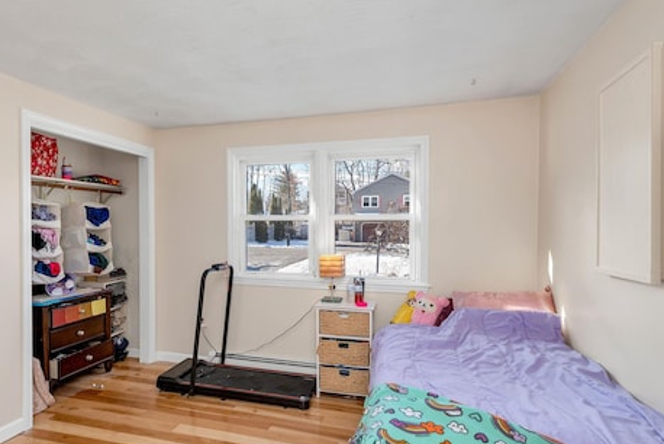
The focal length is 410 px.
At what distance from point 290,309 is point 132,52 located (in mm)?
2419

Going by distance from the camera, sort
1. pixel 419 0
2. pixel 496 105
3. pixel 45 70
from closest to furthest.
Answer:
pixel 419 0 < pixel 45 70 < pixel 496 105

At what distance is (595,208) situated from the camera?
2.36 meters

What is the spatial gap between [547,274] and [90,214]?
390 centimetres

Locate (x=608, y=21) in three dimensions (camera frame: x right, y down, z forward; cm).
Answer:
(135, -99, 224)

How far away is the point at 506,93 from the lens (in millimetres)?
3277

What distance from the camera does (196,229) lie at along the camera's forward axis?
152 inches

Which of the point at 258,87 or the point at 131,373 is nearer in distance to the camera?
the point at 258,87

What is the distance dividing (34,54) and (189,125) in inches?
65.7

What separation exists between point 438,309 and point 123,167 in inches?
131

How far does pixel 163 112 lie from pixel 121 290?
1929 millimetres

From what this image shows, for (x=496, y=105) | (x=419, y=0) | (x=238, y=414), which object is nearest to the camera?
(x=419, y=0)

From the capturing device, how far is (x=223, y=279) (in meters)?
3.84

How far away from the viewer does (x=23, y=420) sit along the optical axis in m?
2.45

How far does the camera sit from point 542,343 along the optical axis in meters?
2.65

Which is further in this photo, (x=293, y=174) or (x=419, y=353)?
(x=293, y=174)

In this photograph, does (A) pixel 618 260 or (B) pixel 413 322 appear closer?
(A) pixel 618 260

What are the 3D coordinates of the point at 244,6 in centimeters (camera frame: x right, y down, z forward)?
(-41, -98, 187)

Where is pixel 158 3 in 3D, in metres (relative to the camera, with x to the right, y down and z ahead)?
(-0.79, -0.98, 1.80)

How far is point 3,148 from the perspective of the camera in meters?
2.42

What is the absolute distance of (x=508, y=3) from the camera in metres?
2.01

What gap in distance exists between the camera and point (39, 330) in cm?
289

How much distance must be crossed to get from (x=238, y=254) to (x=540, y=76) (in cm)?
278
